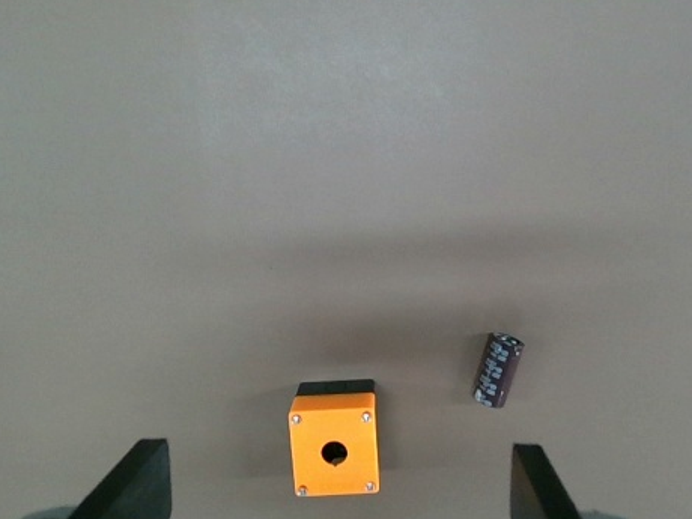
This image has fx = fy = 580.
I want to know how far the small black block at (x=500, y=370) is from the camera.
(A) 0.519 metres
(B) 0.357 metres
(A)

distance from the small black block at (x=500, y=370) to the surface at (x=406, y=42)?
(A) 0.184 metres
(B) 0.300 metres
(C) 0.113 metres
(B)

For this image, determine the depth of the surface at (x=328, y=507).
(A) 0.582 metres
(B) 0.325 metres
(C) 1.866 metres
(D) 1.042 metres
(A)

